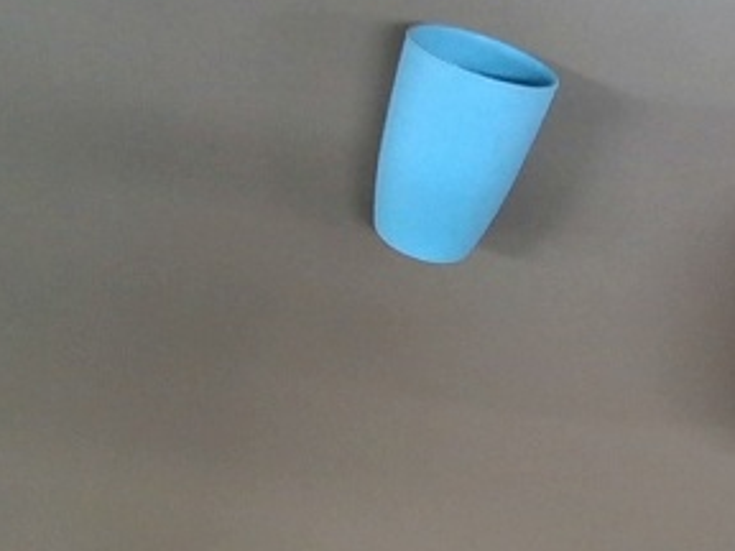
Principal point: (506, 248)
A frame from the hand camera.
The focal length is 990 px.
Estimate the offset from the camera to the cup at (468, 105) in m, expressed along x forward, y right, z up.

(0.454, -0.018, 0.066)

